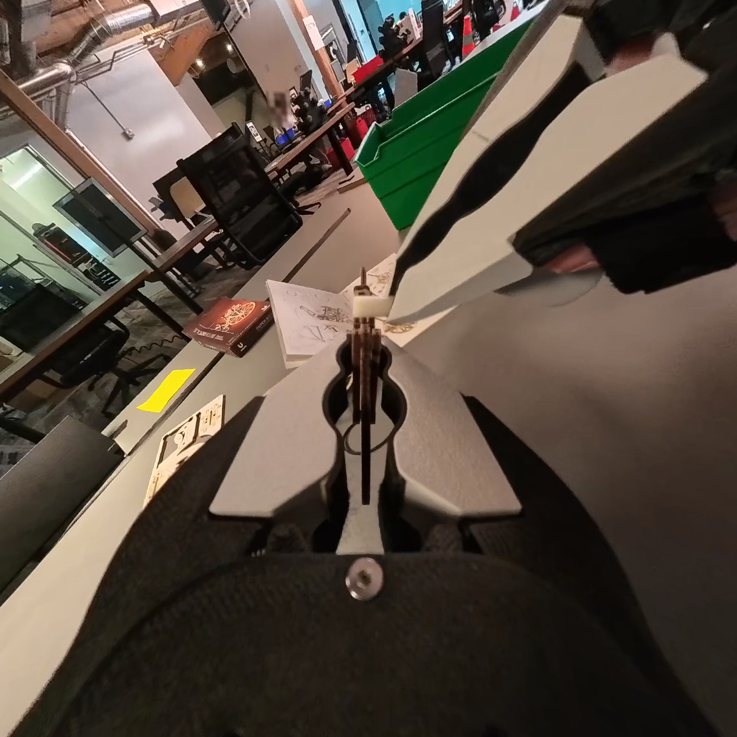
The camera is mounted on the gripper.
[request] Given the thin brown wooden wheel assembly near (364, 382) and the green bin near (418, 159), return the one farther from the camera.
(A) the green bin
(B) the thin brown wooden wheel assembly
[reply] A
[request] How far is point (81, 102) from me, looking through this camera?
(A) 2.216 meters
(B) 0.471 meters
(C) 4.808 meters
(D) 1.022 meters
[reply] C
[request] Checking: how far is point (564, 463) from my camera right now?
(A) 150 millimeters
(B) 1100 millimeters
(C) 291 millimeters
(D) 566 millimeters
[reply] A
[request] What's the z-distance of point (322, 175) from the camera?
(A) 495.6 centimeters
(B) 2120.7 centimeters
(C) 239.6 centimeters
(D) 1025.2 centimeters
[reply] A
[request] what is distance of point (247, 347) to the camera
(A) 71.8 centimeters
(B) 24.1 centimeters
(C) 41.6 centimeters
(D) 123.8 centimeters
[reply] C
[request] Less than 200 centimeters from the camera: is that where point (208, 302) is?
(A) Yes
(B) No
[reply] B
